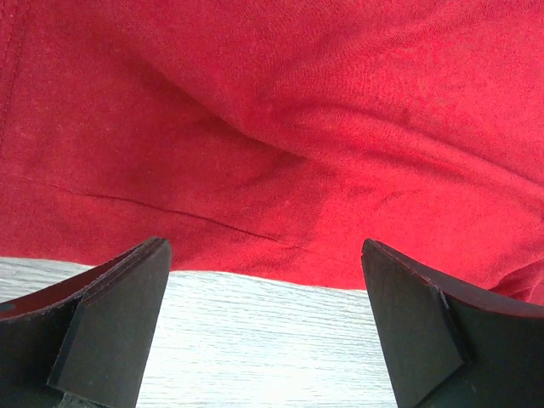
How far ahead of your fingertips is the red cloth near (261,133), counting only the way the gripper faces? In m, please. No need to be exact. In the pointing direction, the distance still to close between the jaws and the red cloth is 0.05 metres.
